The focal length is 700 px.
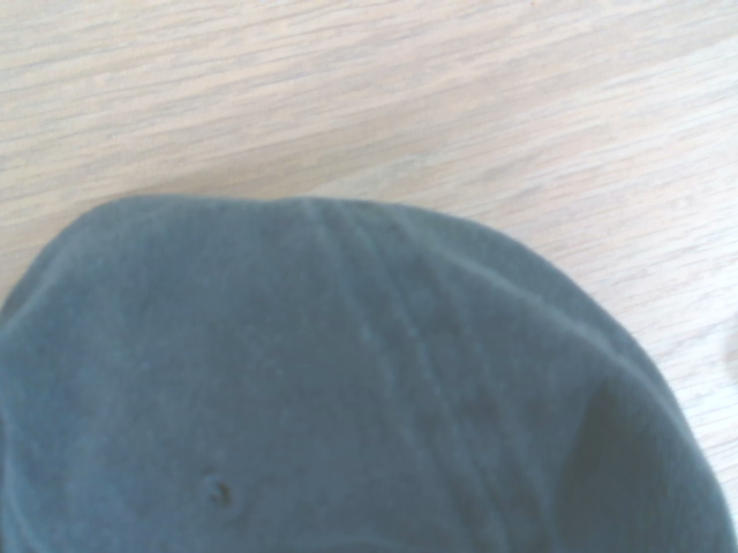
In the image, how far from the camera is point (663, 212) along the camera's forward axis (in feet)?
0.629

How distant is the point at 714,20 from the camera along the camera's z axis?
0.616 ft

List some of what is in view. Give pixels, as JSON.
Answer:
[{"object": "cap", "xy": [346, 391]}]
